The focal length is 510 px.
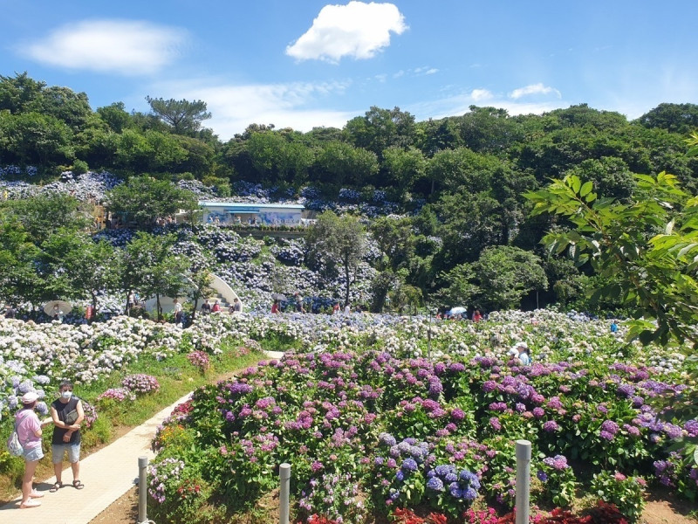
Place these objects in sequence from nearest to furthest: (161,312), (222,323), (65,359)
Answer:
(65,359) < (222,323) < (161,312)

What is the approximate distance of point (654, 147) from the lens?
34688 millimetres

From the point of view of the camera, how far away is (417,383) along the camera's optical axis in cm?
746

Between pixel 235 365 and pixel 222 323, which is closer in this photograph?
pixel 235 365

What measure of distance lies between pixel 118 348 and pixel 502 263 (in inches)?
592

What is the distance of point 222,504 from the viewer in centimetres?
571

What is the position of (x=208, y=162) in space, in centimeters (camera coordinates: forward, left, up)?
(5094, 1400, 993)

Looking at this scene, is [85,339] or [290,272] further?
[290,272]

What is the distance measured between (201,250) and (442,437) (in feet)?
76.2

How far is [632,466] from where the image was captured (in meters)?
5.75

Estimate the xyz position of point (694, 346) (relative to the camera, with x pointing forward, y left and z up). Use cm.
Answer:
(285, -192, -47)

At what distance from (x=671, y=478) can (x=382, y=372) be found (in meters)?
3.96

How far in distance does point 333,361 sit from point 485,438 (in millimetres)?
3058

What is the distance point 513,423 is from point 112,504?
190 inches

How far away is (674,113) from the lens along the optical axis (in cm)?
5047

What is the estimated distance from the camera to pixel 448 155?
4191 centimetres

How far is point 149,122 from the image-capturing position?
5966 cm

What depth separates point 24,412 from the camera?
228 inches

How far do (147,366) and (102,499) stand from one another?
5213 mm

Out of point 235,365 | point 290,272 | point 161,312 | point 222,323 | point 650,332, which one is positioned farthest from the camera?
point 290,272

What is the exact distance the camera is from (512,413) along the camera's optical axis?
648 cm

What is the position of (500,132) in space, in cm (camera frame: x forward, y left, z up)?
(5406, -1596, 1366)

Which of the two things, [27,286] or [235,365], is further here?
[27,286]
